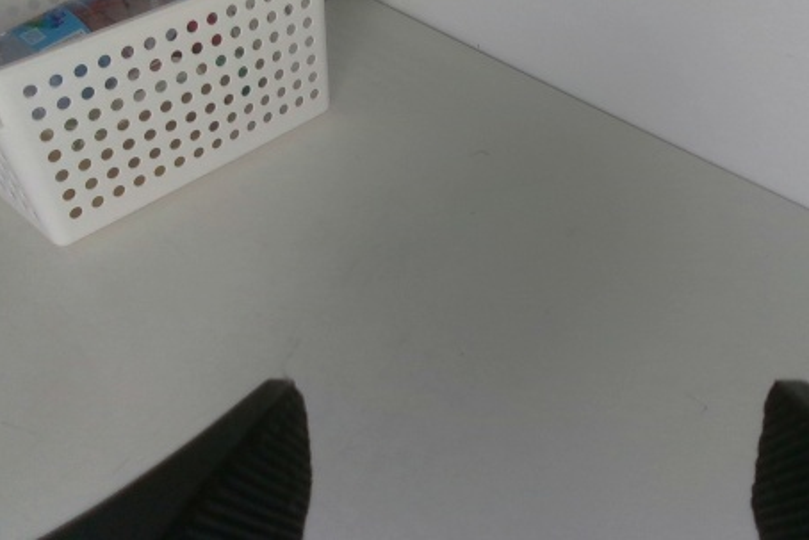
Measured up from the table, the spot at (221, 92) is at 83 millimetres.
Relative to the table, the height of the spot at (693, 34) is 114 millimetres.
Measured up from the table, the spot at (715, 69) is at 92 millimetres.
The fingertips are 298 millimetres off the table.
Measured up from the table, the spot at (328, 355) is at 0 millimetres.
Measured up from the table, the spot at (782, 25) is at 144 millimetres.
